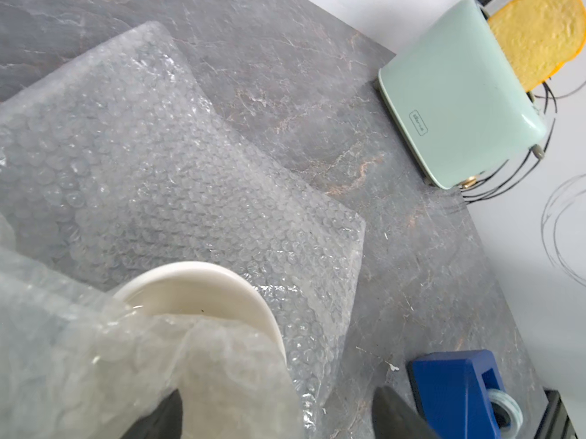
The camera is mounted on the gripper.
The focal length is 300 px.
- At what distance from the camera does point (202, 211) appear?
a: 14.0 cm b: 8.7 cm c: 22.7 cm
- c
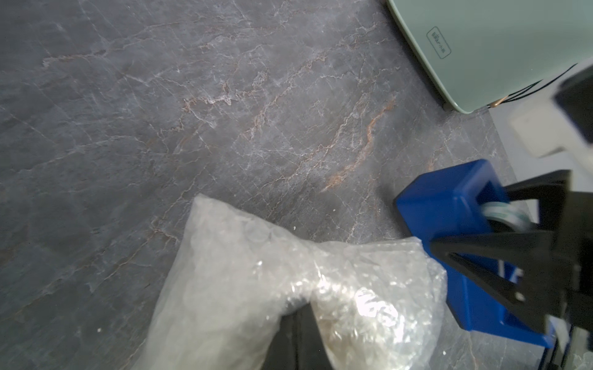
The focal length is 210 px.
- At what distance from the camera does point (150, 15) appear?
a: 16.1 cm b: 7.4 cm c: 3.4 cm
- a
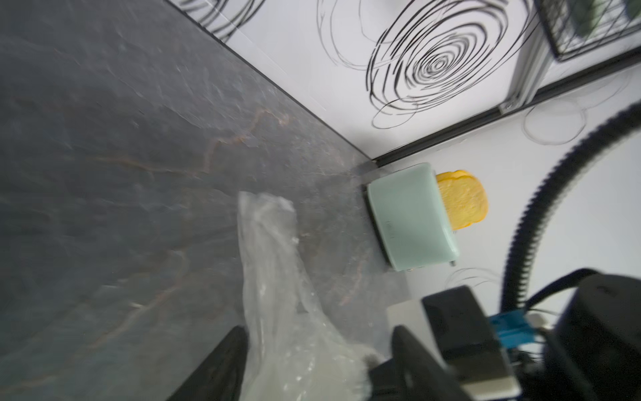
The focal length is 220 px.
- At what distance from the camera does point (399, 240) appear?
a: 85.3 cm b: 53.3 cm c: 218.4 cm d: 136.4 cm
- b
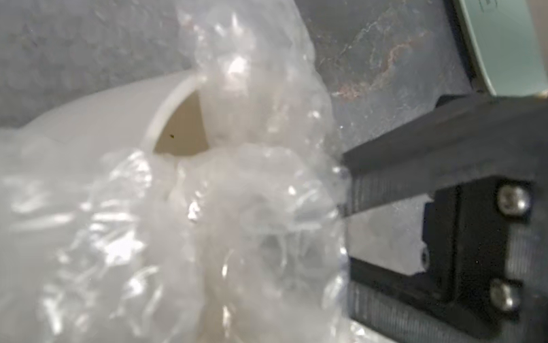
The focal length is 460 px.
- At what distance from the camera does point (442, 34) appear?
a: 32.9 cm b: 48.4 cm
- b
